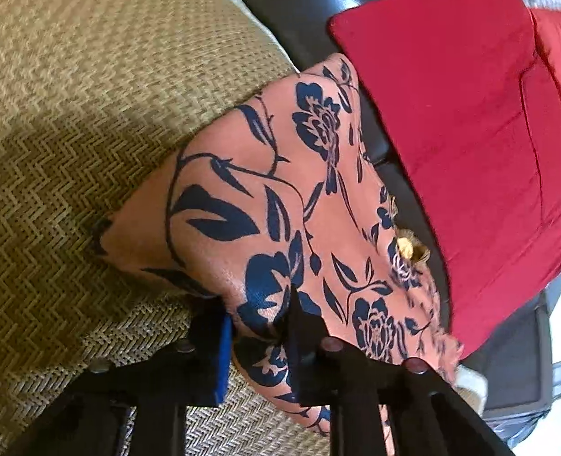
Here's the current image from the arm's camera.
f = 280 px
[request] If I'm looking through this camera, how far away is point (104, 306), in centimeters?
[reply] 10.3 centimeters
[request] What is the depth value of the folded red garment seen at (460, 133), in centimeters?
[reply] 44.0 centimeters
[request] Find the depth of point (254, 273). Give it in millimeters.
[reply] 98 millimeters
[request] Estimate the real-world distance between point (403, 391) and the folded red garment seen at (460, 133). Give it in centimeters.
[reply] 53.8 centimeters
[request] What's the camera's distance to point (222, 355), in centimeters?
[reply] 7.7 centimeters
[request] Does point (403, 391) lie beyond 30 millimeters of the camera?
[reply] yes
